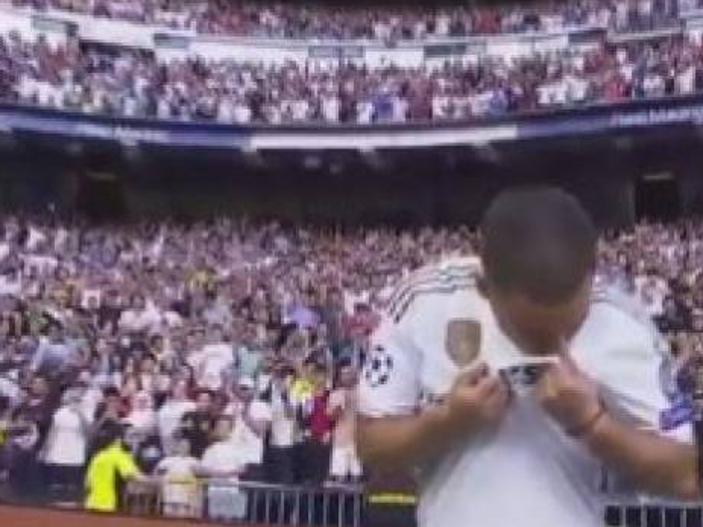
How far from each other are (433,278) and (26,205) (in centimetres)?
3243

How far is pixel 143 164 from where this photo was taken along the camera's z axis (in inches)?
1377

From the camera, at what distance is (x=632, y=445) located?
6.96ft

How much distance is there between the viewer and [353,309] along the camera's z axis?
21307 millimetres

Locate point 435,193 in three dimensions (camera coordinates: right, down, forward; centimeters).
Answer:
(223, -185, 3382)

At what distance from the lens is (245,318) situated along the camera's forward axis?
2215 cm

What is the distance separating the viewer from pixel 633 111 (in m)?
28.5

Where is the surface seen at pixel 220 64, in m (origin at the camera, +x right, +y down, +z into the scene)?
(-3.52, -5.45, 35.56)

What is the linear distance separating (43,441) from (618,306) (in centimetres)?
1247

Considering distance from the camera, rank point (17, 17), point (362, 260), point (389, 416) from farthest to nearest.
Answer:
point (17, 17) > point (362, 260) > point (389, 416)

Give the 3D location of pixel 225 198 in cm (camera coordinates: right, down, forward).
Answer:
(-336, -178, 3539)

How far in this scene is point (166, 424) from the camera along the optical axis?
13.8 metres

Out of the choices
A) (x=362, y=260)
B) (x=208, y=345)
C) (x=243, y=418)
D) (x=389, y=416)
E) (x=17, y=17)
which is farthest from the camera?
(x=17, y=17)

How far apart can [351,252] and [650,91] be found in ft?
25.5

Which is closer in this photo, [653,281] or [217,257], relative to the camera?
[653,281]

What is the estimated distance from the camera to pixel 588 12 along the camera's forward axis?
33.4 meters

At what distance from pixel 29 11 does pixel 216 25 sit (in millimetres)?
5081

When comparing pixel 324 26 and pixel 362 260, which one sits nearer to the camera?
pixel 362 260

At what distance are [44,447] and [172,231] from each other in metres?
19.4

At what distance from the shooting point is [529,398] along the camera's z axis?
2.20 metres

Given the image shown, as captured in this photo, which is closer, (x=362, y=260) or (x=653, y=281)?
(x=653, y=281)

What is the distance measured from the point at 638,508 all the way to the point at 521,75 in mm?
23837

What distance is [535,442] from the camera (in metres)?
2.24
